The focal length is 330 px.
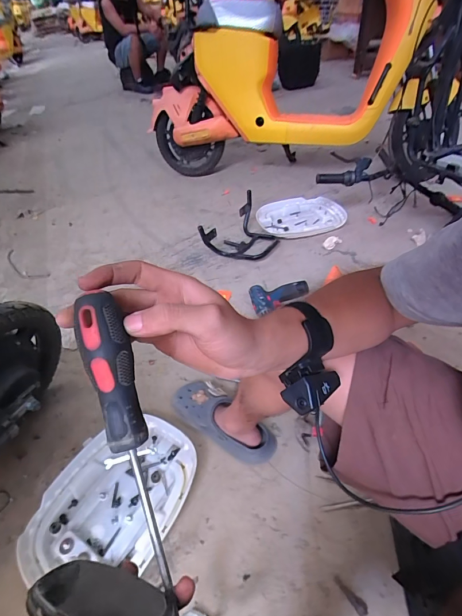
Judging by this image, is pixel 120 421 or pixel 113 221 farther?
pixel 113 221

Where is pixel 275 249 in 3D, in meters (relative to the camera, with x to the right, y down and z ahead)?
(0.172, -0.223, 1.291)

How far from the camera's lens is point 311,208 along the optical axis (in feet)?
4.907

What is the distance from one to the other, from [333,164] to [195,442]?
1.718 metres

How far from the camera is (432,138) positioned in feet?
3.706

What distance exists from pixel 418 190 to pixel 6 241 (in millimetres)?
1786

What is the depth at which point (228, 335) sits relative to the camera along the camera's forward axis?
238mm

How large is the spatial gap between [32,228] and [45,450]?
1176 millimetres

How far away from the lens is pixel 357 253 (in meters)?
1.266

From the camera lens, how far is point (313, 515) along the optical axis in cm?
63.8

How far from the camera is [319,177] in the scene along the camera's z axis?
4.079 ft

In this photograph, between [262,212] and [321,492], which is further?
[262,212]

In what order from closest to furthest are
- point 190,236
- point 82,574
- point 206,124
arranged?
point 82,574 < point 190,236 < point 206,124

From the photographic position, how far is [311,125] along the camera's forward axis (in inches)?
64.63

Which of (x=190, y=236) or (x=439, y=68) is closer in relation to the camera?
(x=439, y=68)

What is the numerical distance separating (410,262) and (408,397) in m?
0.146

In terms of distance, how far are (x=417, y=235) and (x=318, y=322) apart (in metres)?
1.161

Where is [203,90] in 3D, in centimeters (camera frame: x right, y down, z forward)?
(-13.8, -108.2, 170.3)

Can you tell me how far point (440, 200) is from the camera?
132.8cm

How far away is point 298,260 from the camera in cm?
125.9

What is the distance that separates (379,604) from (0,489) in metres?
0.779

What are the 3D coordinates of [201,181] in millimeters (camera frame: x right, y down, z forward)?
(-167, -701, 1885)

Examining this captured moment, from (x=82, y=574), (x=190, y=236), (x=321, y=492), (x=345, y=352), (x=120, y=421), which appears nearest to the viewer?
(x=120, y=421)
